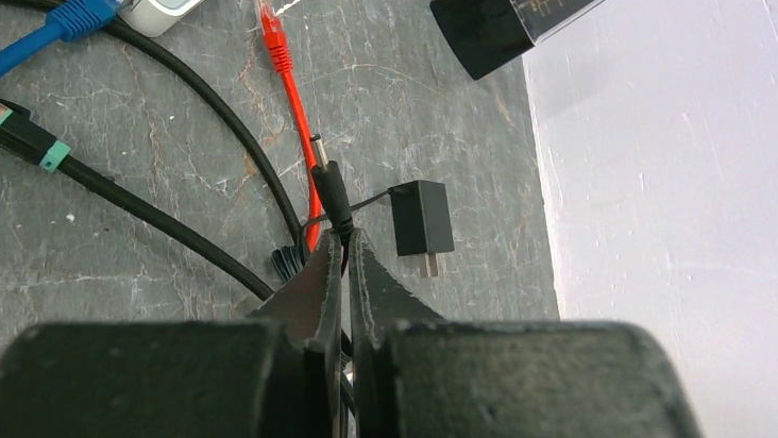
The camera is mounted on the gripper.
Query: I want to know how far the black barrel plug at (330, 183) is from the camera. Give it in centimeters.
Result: 13 centimeters
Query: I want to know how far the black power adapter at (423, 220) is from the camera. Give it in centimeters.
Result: 30 centimeters
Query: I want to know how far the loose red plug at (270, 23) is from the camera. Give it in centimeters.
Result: 26 centimeters
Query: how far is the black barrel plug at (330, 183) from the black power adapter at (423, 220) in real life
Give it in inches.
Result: 7 inches
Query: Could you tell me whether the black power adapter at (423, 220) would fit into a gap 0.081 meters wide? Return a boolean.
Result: True
